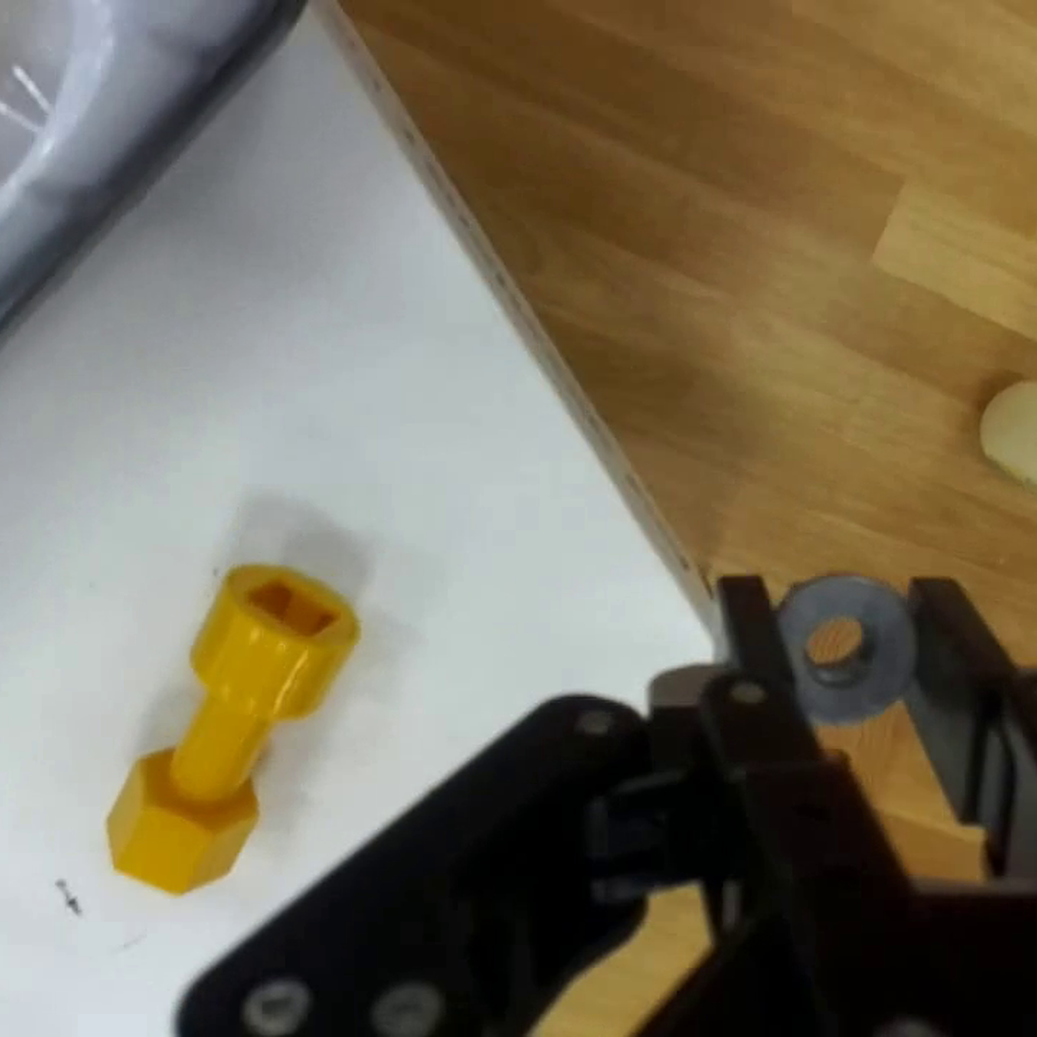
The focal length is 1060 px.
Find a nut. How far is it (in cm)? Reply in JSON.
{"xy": [176, 837], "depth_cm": 22.3}
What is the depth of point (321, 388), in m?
0.221
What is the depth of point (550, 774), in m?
0.110
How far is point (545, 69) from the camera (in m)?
0.310
